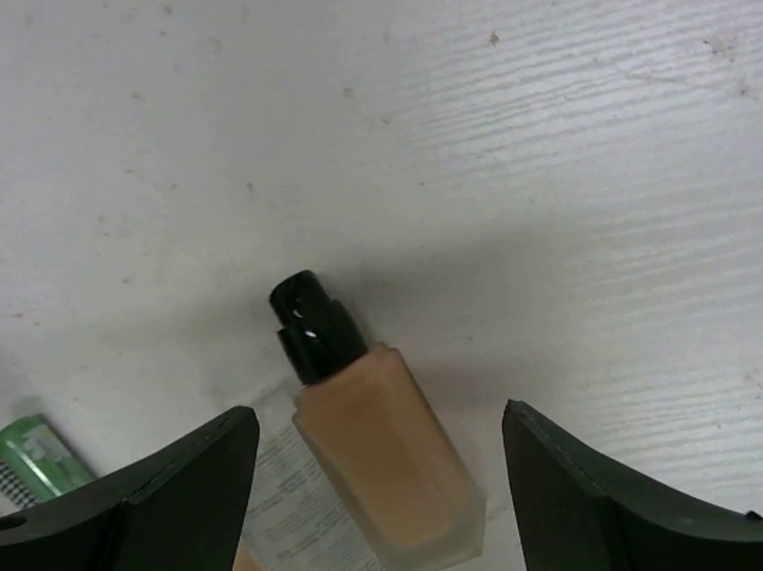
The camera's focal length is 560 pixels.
Question: If a sheet slid horizontally across the camera's lens and covered the black cap at [321, 339] before the green tube at [29, 445], which side did it come in from, left or right?
Answer: right

Question: With only rightward moves allowed in the camera's view, which of the green tube at [29, 445] or the black cap at [321, 339] should be moved to close the gap between them?
Answer: the green tube

Question: Sweeping a ruler's edge bottom-to-top across the picture, which object does it meet first, the green tube at [29, 445] or the black cap at [321, 339]?
Answer: the green tube

